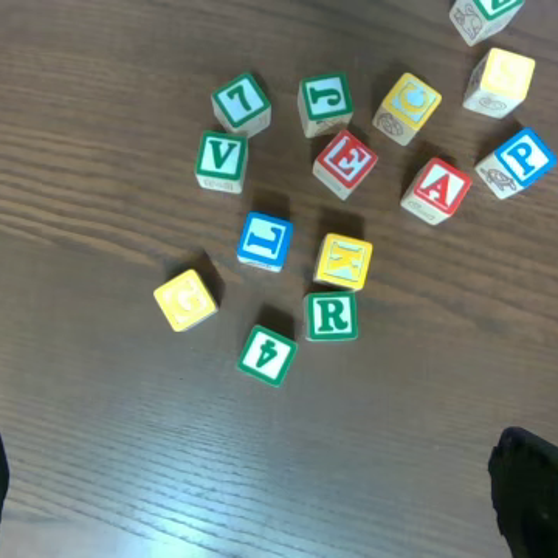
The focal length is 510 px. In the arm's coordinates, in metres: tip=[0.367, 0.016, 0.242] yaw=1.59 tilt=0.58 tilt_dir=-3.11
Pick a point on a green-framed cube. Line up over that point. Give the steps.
Green-framed cube: at (265, 361)
Spot straight below the gripper: (246, 375)
Error right in the image ≈ 0.012 m
Error up in the image ≈ 0.010 m
Image right, in the arm's axes = (cos(yaw), sin(yaw)) = (cos(1.59), sin(1.59)) = (-0.019, 1.000)
Image up, in the arm's axes = (-sin(yaw), cos(yaw)) = (-1.000, -0.019)
Move = error right × image right + error up × image up = 0.012 × (-0.019, 1.000) + 0.010 × (-1.000, -0.019) = (-0.010, 0.012) m
New position = tip + move = (0.367, 0.016) + (-0.010, 0.012) = (0.357, 0.028) m
Distance to move = √((-0.010)² + 0.012²) = 0.016 m
Lined up to begin with (within 0.02 m)? 0.016 < 0.02, so yes
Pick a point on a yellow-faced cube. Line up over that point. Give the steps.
Yellow-faced cube: at (186, 303)
Spot straight below the gripper: (246, 375)
Error right in the image ≈ -0.038 m
Error up in the image ≈ 0.047 m
Image right, in the arm's axes = (cos(yaw), sin(yaw)) = (cos(1.59), sin(1.59)) = (-0.019, 1.000)
Image up, in the arm's axes = (-sin(yaw), cos(yaw)) = (-1.000, -0.019)
Move = error right × image right + error up × image up = -0.038 × (-0.019, 1.000) + 0.047 × (-1.000, -0.019) = (-0.046, -0.039) m
New position = tip + move = (0.367, 0.016) + (-0.046, -0.039) = (0.321, -0.023) m
Distance to move = √((-0.046)² + (-0.039)²) = 0.060 m
Lined up to begin with (within 0.02 m)? 0.060 ≥ 0.02, so no
